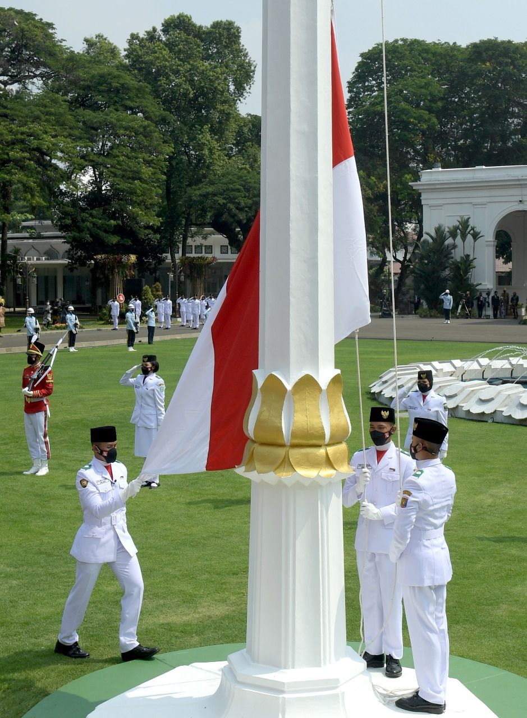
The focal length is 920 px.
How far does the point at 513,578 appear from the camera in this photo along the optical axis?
29.2ft

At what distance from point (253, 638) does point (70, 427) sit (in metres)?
12.7

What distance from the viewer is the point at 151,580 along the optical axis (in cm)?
891

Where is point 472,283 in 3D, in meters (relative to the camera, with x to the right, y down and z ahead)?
(11.67, -4.22, 51.25)

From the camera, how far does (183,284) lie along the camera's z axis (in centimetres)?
6488

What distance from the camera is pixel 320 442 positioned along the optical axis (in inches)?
200

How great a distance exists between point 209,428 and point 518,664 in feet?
10.1

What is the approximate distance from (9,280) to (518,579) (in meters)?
60.9

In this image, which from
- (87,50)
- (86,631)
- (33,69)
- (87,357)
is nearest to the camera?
(86,631)

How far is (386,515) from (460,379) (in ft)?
53.5

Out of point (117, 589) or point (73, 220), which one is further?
point (73, 220)

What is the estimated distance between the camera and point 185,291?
65.4 m

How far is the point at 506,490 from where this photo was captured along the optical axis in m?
12.6

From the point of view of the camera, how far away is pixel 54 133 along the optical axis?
4441 centimetres

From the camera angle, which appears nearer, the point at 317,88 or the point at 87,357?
the point at 317,88

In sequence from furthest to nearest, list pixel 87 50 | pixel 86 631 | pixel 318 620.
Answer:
pixel 87 50
pixel 86 631
pixel 318 620

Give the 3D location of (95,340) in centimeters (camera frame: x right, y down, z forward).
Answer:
(-665, -72, 3634)

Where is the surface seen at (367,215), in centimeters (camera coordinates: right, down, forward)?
(655, -903, 5750)

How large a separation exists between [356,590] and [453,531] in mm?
2312

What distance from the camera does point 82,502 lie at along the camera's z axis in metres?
7.14

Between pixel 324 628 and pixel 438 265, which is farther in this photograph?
pixel 438 265

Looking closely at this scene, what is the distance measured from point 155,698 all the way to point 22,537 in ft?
16.9

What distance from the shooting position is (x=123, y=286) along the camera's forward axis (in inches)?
2094
